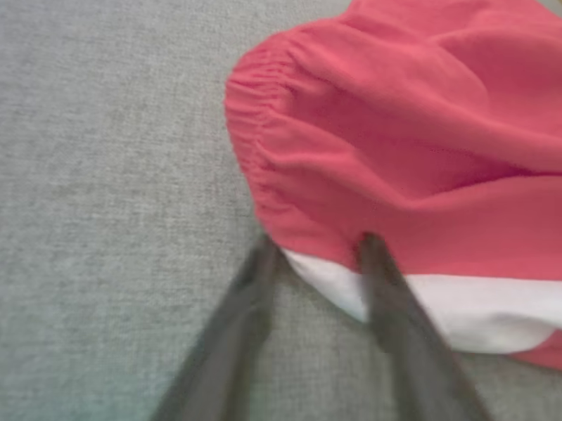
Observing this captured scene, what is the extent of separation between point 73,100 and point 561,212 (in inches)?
6.48

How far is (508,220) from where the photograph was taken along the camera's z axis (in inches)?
3.98

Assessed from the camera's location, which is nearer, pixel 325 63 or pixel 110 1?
pixel 325 63

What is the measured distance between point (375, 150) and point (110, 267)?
0.078 m

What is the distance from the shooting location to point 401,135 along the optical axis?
94 millimetres

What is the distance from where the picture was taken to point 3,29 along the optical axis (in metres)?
0.133

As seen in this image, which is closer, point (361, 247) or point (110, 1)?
point (361, 247)

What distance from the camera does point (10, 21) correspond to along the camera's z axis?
13.7 centimetres

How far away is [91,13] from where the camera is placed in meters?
0.149

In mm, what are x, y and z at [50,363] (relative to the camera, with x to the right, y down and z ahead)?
(-51, 34, 79)

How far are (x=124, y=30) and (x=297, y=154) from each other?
0.105 m

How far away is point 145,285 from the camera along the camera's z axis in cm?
9.1

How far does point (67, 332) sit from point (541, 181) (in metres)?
0.137

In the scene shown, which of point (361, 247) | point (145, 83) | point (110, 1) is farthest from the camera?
point (110, 1)

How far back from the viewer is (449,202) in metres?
0.097

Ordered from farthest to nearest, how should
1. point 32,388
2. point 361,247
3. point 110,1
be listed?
point 110,1
point 361,247
point 32,388

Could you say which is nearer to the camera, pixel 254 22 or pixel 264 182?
pixel 264 182

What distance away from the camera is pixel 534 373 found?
99 mm

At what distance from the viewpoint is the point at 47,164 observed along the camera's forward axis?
105 millimetres

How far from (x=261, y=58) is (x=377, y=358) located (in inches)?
3.49

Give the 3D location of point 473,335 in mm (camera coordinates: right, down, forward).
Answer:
(55, 36, 92)

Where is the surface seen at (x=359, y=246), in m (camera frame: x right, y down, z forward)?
(0.023, 0.011, 0.099)

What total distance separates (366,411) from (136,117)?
11.5cm
